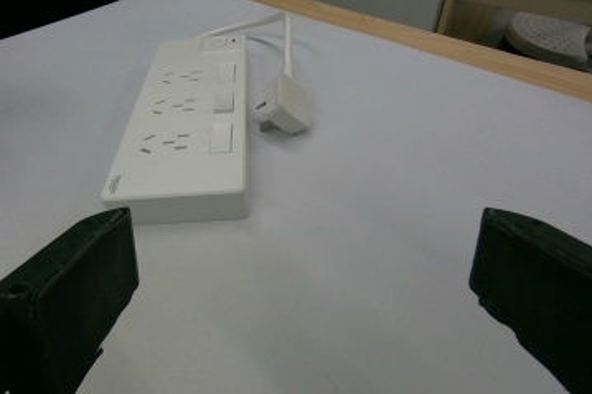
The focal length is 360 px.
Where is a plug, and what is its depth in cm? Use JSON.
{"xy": [286, 104], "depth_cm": 25.3}
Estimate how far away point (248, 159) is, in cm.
24.3
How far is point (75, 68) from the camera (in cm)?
37.7
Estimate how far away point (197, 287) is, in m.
0.192
